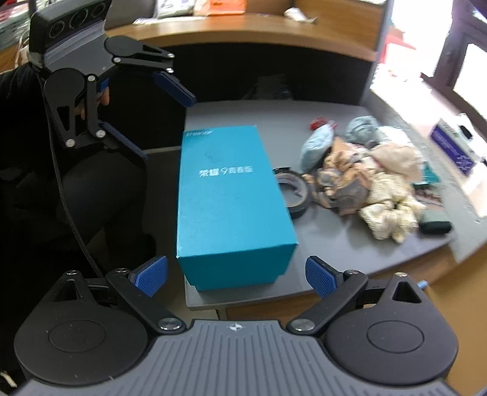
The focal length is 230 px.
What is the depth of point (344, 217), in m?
0.28
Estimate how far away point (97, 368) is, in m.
0.03
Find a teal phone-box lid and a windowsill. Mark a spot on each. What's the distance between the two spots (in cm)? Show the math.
Teal phone-box lid: pixel (236, 230), depth ≈ 16.5 cm
Windowsill: pixel (416, 102), depth ≈ 49.6 cm
Offset across the image ≈ 66.3 cm
Depth offset = 49.6 - 16.5 = 33.1 cm
Distance = √(offset across the image² + depth offset²) = √(66.3² + 33.1²) = 74.1 cm
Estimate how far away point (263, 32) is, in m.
0.34
